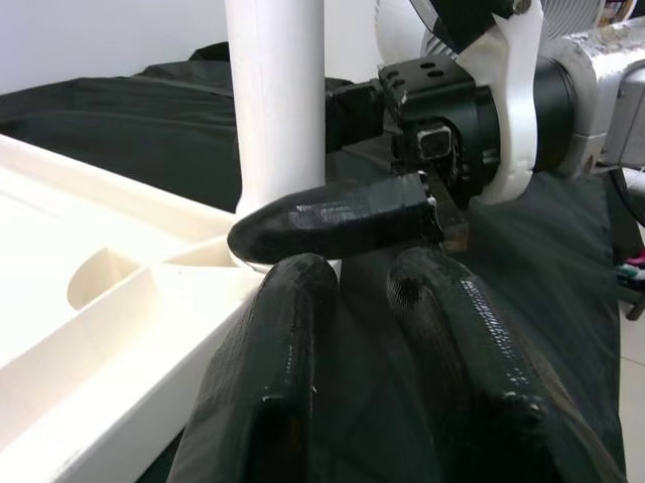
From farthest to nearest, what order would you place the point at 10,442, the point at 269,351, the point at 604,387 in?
the point at 604,387, the point at 10,442, the point at 269,351

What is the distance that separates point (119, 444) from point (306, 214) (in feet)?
0.284

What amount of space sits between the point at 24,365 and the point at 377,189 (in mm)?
135

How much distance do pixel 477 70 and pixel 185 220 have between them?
144mm

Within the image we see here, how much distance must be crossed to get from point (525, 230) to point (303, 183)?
17.4 cm

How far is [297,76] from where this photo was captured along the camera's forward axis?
5.96 inches

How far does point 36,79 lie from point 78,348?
0.475 m

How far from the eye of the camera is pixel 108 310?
0.159 m

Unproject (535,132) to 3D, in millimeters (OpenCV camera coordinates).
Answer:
(76, -38, 149)

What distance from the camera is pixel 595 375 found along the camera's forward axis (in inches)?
7.28

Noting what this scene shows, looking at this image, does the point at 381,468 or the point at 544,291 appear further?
the point at 544,291

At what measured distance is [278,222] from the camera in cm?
13.4

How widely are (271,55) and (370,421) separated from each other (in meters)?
0.141

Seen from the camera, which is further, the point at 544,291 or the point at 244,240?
the point at 544,291

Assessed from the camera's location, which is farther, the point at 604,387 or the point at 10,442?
the point at 604,387

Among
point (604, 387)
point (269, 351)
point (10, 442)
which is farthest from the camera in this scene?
point (604, 387)

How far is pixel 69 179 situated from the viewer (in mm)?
244

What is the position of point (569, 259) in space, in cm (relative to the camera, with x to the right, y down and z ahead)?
(14.8, 1.4, 24.9)

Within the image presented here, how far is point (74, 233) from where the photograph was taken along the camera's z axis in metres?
0.215

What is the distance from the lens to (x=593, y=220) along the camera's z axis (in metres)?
0.285

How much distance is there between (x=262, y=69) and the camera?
14.8 cm

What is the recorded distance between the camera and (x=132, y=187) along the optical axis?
21.7cm

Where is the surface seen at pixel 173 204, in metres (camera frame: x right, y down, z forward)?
(-0.076, -0.016, 0.201)
